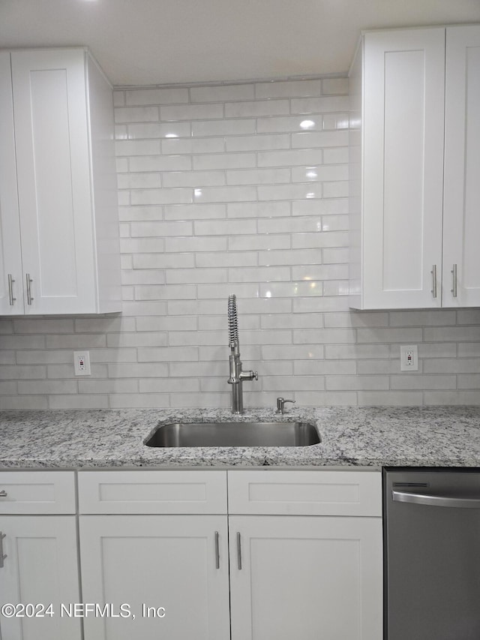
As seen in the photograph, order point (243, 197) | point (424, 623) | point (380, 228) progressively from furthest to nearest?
point (243, 197)
point (380, 228)
point (424, 623)

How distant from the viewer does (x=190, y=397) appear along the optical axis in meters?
2.29

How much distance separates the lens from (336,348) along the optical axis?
2240 mm

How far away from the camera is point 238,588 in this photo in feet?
5.39

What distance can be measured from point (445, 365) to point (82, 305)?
1.74 metres

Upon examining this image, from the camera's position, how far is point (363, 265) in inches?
74.7

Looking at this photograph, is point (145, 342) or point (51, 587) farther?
point (145, 342)

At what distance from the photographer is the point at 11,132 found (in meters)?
1.92

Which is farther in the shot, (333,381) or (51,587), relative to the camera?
(333,381)

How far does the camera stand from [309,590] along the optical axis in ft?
5.32

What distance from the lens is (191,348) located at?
2281 millimetres

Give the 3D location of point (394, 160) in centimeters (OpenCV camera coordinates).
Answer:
(64, -67, 187)

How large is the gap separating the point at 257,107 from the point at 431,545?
2026mm

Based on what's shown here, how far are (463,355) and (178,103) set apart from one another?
74.1 inches

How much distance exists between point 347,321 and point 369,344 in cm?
16

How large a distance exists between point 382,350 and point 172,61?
1672 millimetres

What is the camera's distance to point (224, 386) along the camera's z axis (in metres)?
2.28

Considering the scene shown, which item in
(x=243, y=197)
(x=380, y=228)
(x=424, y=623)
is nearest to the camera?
(x=424, y=623)

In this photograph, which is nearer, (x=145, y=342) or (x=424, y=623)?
(x=424, y=623)

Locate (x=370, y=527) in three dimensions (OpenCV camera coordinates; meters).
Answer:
(0.47, 0.74, 1.60)

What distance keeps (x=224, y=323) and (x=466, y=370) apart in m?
1.22

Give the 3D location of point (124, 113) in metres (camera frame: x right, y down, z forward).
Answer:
(-0.58, -1.03, 2.24)

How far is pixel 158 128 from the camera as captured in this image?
2.23m
